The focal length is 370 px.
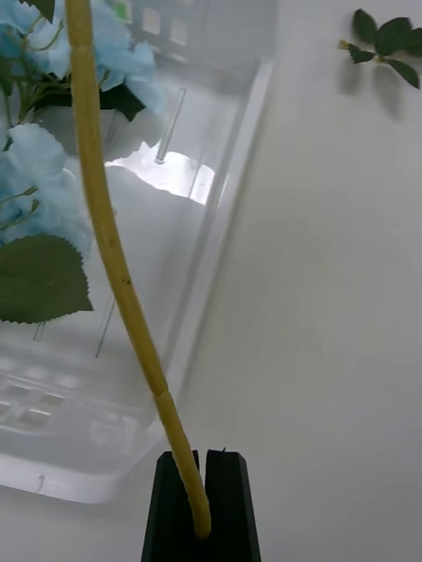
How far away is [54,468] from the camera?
0.625 ft

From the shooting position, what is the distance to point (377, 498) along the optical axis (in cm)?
33.8

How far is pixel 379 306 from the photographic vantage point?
36.0cm

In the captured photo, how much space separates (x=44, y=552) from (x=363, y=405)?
11.58 inches

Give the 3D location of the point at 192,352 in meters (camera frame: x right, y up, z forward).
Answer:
(-0.016, -0.062, 0.325)

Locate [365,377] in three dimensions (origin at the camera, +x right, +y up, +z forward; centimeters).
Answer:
(14.4, -9.0, 34.9)

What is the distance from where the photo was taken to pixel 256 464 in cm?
32.3

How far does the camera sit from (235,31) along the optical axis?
304 millimetres

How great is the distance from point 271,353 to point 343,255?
0.118 meters

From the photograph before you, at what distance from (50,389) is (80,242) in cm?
11.8

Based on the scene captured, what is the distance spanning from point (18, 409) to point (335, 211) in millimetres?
317

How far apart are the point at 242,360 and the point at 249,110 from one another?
0.717 ft

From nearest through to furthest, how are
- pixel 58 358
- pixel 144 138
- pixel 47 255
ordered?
pixel 47 255 → pixel 58 358 → pixel 144 138

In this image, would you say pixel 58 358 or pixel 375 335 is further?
pixel 375 335

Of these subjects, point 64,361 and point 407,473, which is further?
point 407,473

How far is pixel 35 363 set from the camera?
0.291 m

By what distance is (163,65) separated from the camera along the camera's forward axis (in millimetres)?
336

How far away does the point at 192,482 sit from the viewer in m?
0.085

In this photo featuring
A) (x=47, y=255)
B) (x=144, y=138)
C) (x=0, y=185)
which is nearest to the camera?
(x=0, y=185)

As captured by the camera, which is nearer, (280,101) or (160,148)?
(160,148)

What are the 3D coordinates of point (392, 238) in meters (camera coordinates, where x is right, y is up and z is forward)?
(0.180, 0.043, 0.371)

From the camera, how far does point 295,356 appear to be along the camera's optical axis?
13.38 inches

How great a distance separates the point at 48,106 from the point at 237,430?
0.319 meters
